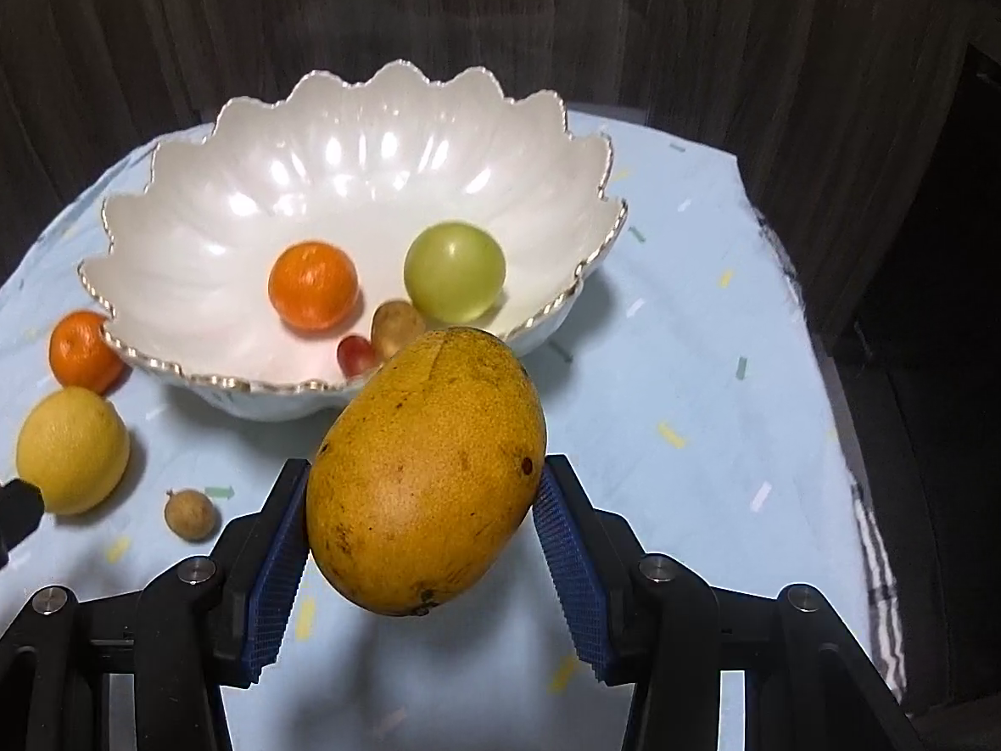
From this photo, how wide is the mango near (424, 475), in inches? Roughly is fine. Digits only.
2
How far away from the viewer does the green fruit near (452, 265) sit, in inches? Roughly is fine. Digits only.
9
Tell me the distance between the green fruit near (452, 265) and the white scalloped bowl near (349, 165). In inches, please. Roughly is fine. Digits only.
7
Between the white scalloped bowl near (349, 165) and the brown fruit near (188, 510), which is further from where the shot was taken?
white scalloped bowl
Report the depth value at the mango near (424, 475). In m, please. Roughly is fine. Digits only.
0.10
